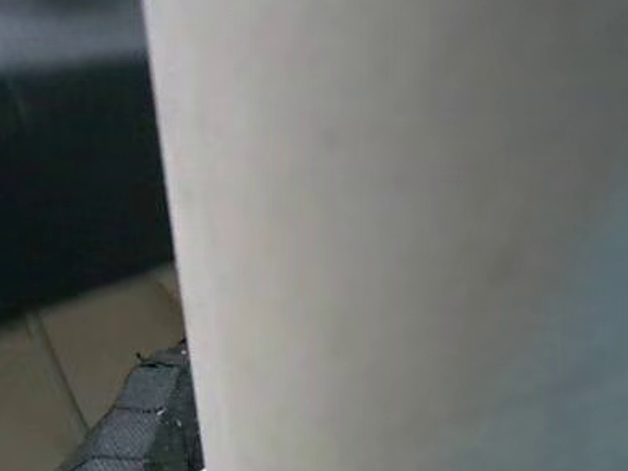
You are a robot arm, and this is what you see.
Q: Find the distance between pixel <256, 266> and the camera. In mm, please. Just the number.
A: 50
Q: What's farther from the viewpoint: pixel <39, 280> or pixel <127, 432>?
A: pixel <39, 280>
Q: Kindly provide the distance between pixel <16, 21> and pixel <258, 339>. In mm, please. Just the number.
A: 242
